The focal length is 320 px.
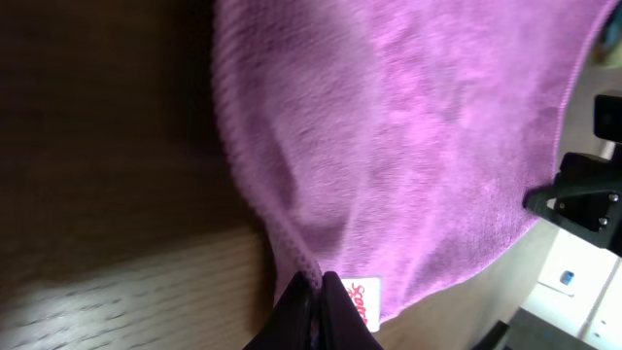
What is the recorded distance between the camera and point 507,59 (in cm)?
19.3

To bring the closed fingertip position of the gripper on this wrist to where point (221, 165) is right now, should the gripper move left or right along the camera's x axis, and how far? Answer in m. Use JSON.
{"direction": "left", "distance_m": 0.026}

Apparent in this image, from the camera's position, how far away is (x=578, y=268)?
2.78 metres

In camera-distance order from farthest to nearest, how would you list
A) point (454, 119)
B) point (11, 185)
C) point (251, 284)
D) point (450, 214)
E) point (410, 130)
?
point (450, 214) > point (454, 119) > point (410, 130) > point (251, 284) > point (11, 185)

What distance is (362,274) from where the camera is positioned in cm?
15.3

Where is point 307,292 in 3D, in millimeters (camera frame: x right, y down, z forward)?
(-1, 29, 79)

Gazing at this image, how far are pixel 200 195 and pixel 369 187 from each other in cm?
7.3

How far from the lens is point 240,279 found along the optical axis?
111mm

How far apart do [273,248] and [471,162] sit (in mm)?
149

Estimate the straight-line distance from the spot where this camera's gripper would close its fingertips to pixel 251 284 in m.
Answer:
0.03

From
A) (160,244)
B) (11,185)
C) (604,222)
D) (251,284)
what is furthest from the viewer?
(604,222)

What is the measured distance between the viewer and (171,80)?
75mm

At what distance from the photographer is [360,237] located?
0.14m

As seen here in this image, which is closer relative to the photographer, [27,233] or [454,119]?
[27,233]

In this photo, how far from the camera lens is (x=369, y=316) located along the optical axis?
0.17 m

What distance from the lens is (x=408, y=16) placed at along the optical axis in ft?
0.39

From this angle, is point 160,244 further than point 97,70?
Yes

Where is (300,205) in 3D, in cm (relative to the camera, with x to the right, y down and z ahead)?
(-0.5, 1.1, 11.4)

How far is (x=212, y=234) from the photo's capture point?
0.10 meters

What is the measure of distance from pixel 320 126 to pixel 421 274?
0.14m

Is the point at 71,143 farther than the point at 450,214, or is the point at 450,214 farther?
the point at 450,214

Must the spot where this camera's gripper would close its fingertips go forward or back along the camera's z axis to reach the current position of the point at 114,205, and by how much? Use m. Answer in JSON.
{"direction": "back", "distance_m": 0.020}

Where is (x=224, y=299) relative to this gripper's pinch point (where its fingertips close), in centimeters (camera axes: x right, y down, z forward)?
(-3.0, 0.9, 1.4)

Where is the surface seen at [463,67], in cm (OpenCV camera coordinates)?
(7.5, -5.4, 15.8)

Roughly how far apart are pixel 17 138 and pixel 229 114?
44 millimetres

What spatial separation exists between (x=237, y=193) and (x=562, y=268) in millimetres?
3680

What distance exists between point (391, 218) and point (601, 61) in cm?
46.4
